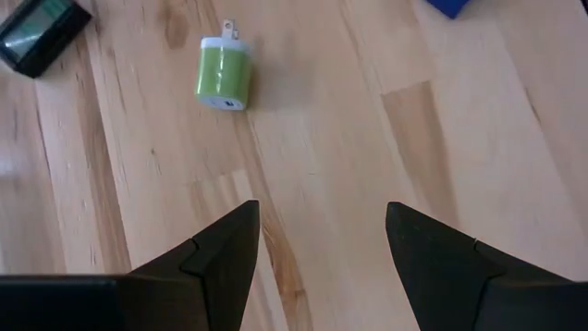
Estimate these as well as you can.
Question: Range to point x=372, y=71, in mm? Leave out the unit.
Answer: 189

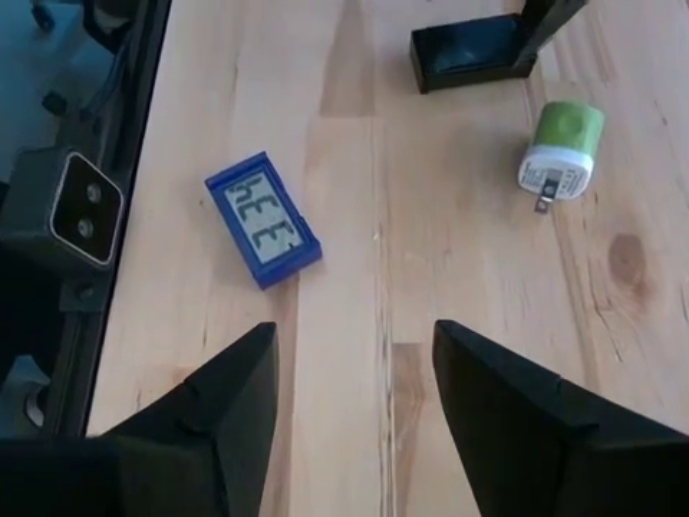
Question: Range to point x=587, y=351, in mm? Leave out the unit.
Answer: 210

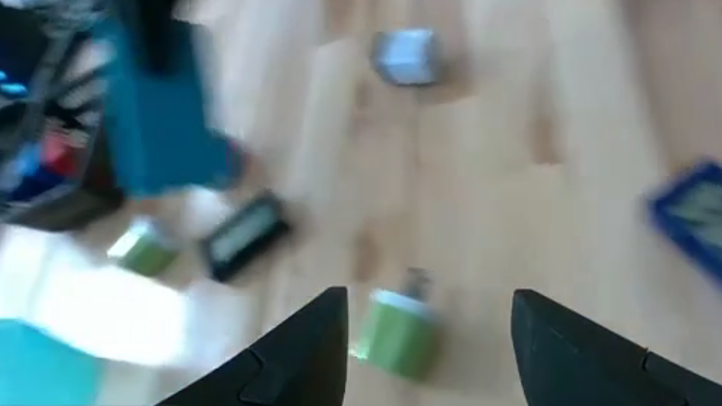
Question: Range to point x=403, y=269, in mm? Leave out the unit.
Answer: 266

